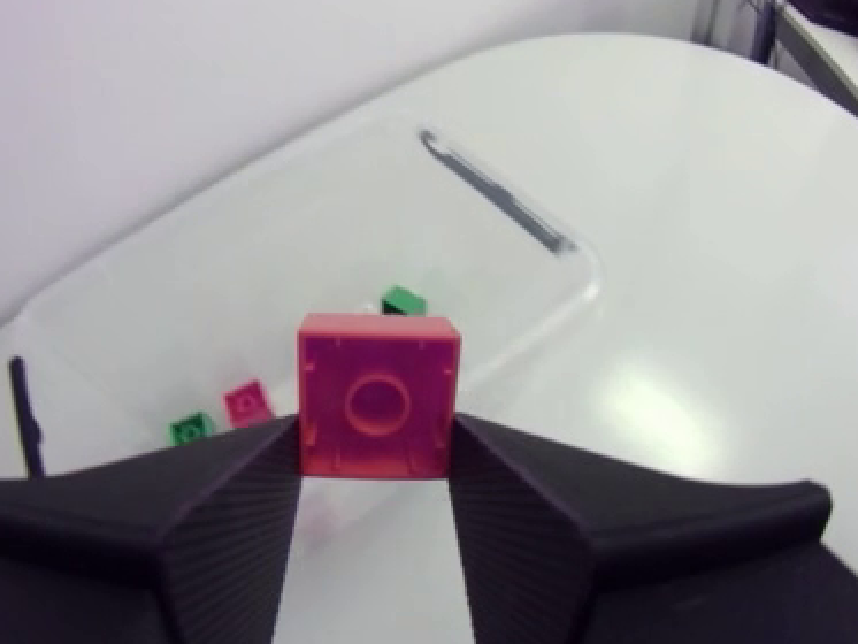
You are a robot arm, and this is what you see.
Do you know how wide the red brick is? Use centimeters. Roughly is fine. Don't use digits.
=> Three centimetres.
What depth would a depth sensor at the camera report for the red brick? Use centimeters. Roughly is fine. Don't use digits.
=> Ten centimetres.
